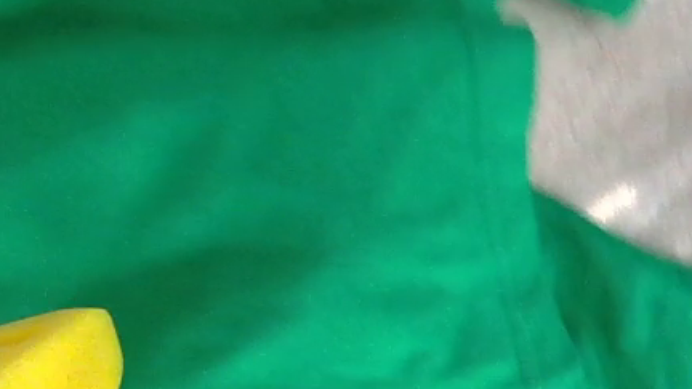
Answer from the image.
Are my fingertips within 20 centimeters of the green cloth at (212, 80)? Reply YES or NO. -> YES
